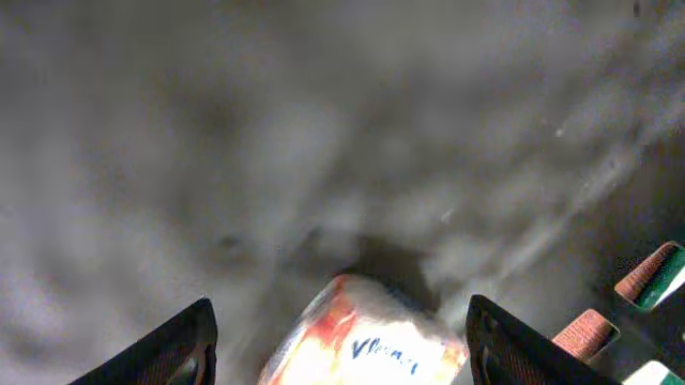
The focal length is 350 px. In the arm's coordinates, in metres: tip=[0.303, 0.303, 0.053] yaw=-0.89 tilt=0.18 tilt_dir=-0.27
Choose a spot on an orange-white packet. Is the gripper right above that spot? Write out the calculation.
Orange-white packet: at (364, 342)
Where the gripper would land: (326, 250)
Gap right in the picture: about 0.010 m
Gap up in the picture: about -0.022 m
Picture right, in the arm's axes = (cos(yaw), sin(yaw)) = (cos(-0.89), sin(-0.89)) = (0.629, -0.777)
Picture up, in the arm's axes = (-sin(yaw), cos(yaw)) = (0.777, 0.629)
Move = gap right * picture right + gap up * picture up = 0.010 * (0.629, -0.777) + (-0.022) * (0.777, 0.629) = (-0.011, -0.022) m
New position = tip + move = (0.303, 0.303) + (-0.011, -0.022) = (0.292, 0.281) m
Length of the move = sqrt((-0.011)^2 + (-0.022)^2) = 0.025 m
Lined up (within 0.02 m)? 0.025 >= 0.02, so no
